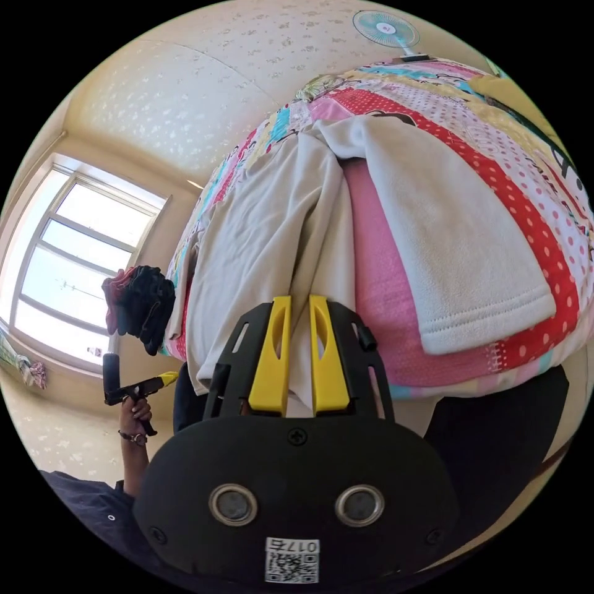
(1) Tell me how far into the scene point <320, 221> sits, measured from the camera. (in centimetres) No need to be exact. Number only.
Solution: 16
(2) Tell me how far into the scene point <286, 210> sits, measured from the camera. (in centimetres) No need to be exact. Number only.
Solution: 25
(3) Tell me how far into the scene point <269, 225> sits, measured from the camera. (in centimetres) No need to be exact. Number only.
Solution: 27
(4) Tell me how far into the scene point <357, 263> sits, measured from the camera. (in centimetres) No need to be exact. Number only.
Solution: 15
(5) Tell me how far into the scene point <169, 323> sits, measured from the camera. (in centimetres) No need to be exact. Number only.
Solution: 61
